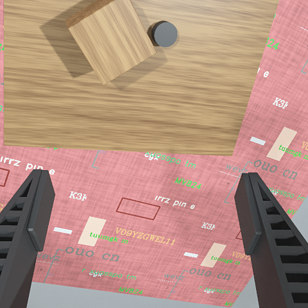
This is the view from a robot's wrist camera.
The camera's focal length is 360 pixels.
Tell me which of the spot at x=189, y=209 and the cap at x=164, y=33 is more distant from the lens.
The spot at x=189, y=209 is deeper.
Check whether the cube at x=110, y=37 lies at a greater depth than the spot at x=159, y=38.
No.
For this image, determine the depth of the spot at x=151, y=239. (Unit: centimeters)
About 46.7 cm.
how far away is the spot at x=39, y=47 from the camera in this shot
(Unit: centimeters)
Its depth is about 32.5 cm.
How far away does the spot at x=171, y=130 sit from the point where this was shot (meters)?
Estimated at 0.400 m.
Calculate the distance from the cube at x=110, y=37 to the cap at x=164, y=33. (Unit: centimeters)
Estimated: 7.1 cm.
